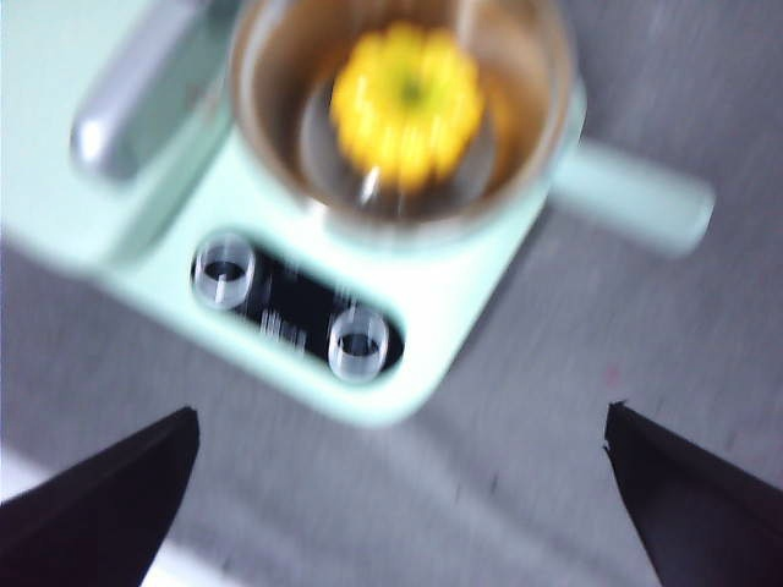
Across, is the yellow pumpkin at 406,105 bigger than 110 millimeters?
no
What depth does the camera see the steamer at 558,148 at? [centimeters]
~24.6 centimeters
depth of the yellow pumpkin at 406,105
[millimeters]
~281 millimeters
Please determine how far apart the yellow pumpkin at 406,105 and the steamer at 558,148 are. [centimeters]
~8.2 centimeters
